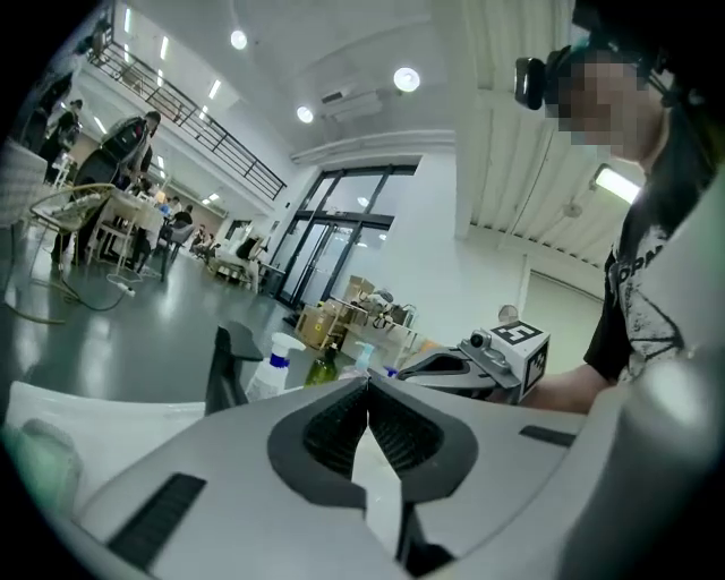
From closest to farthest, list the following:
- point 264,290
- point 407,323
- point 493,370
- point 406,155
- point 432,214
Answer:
1. point 493,370
2. point 407,323
3. point 432,214
4. point 406,155
5. point 264,290

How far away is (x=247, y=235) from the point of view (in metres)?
4.665

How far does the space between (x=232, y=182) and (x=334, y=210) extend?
3265mm

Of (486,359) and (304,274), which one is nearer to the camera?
(486,359)

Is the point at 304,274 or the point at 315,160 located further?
the point at 315,160

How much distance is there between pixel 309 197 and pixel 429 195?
3.808 meters

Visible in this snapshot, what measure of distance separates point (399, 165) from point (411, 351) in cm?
440.9

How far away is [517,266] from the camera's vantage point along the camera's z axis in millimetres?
1982

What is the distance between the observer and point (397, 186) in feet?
11.945

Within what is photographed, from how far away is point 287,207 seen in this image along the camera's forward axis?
15.411 feet

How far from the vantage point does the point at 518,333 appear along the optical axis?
0.580ft

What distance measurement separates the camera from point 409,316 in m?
1.829

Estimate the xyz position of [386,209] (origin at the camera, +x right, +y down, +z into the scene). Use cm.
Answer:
(46.7, -190.6, 356.4)

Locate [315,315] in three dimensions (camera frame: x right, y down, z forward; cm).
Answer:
(-68.0, 28.2, 226.0)

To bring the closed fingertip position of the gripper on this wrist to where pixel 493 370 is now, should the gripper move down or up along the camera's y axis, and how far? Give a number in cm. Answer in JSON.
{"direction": "down", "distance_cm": 3.1}

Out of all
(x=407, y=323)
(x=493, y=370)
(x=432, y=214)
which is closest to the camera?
(x=493, y=370)

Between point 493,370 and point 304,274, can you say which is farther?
point 304,274

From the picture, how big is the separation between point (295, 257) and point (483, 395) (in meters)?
4.733

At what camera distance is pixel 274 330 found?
6.980ft

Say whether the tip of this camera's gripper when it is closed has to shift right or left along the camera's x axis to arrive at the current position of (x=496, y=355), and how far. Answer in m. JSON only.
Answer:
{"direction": "right", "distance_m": 0.149}

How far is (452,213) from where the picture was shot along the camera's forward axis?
8.395 ft

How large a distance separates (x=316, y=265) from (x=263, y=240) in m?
1.839

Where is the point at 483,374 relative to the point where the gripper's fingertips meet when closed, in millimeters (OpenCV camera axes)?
(118, 32, 44)

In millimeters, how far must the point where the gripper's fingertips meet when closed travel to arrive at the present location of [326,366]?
277

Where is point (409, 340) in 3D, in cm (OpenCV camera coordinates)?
(55.1, 57.8, 209.5)

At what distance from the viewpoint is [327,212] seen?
164.54 inches

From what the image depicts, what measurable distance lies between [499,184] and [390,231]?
1.863 metres
